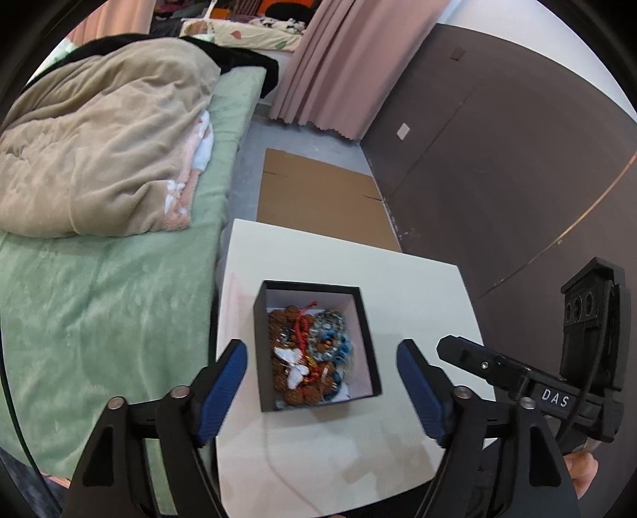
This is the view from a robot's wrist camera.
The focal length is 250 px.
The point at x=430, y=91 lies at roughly 95.2 cm from the camera.
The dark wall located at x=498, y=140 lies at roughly 63.5 cm from the camera.
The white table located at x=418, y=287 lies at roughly 39.0 cm from the camera.
